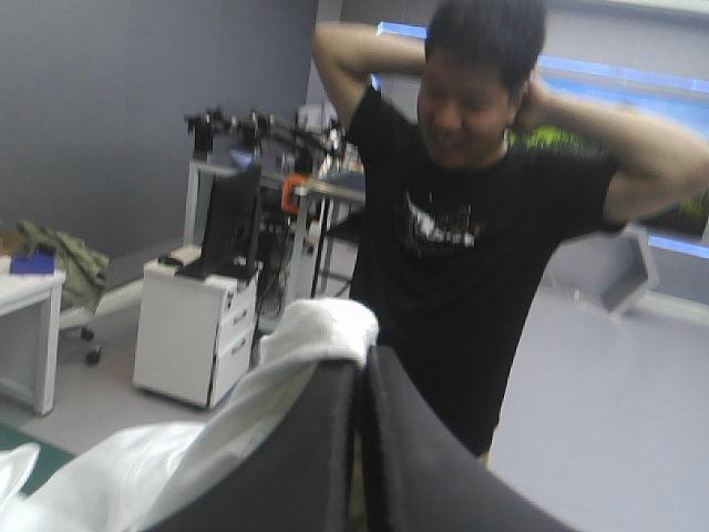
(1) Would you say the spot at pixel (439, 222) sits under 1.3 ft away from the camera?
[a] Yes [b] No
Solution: b
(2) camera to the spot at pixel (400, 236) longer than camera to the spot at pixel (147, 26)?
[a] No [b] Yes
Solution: a
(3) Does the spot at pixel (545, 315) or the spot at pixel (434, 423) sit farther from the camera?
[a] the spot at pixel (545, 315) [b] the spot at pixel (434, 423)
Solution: a
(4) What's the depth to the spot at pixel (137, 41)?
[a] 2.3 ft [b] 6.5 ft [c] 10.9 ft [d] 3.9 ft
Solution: c
